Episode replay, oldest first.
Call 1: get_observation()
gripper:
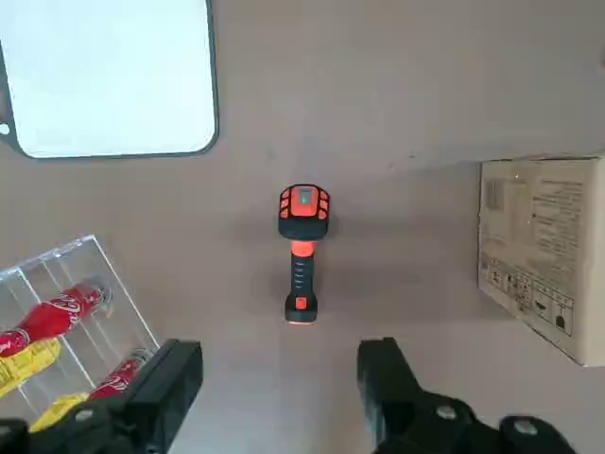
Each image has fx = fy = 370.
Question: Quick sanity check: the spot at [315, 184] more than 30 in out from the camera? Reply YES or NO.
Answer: NO

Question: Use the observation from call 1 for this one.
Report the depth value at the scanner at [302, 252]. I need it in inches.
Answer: 19.6 in

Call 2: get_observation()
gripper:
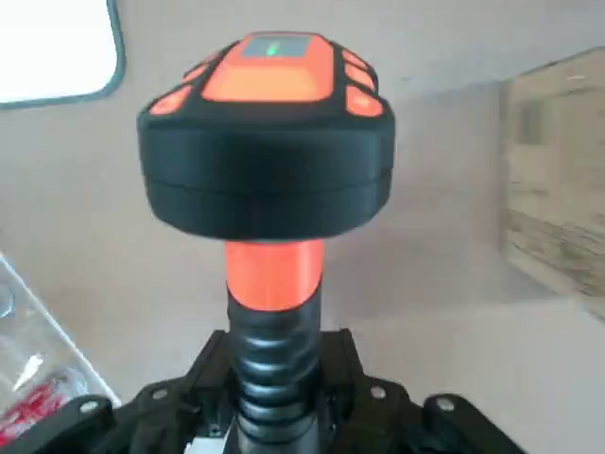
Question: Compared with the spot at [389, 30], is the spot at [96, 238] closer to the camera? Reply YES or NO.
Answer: NO

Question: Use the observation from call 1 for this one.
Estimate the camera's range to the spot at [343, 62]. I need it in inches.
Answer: 20.7 in

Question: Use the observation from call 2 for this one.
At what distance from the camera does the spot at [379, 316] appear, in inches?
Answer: 17.4 in

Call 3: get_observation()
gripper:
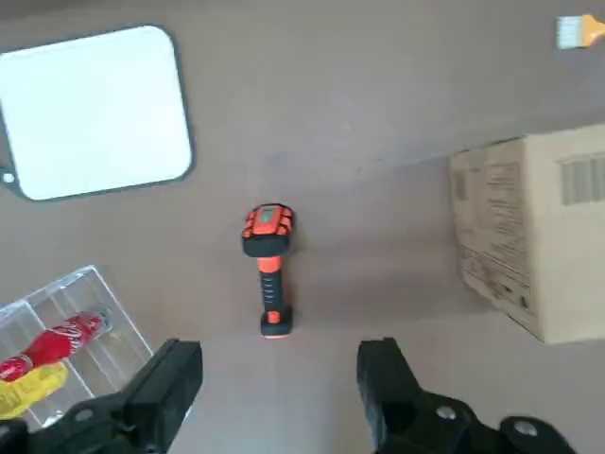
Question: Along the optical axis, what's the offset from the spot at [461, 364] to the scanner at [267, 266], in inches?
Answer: -3.1 in

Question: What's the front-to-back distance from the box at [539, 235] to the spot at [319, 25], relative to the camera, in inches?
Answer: 8.1 in

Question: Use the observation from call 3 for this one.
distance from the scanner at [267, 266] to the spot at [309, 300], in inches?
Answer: 4.8 in

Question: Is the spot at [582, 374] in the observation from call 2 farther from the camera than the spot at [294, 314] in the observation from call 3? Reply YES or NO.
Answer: NO

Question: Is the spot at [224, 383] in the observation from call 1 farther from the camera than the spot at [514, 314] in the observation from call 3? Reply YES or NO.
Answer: YES

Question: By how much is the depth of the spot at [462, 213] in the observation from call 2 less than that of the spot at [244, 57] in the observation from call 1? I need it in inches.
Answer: 4.6 in

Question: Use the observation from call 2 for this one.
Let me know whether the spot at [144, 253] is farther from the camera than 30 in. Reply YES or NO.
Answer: NO

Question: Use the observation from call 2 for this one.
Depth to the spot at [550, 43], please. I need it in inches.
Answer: 14.4 in

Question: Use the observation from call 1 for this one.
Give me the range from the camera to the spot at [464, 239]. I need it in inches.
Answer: 22.3 in

